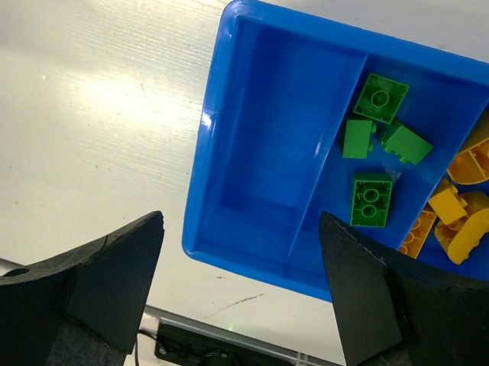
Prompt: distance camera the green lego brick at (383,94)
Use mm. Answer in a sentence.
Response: Measured from the camera, the green lego brick at (383,94) is 234 millimetres away.

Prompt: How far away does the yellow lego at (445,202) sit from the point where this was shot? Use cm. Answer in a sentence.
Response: The estimated depth of the yellow lego at (445,202) from the camera is 25 centimetres.

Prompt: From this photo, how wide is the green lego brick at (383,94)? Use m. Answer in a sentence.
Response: Side to side, the width of the green lego brick at (383,94) is about 0.03 metres.

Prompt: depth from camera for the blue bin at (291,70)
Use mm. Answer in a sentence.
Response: In this image, the depth of the blue bin at (291,70) is roughly 256 millimetres.

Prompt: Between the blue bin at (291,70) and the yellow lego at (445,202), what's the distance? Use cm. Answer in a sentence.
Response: In the real scene, the blue bin at (291,70) and the yellow lego at (445,202) are separated by 17 centimetres, point to point.

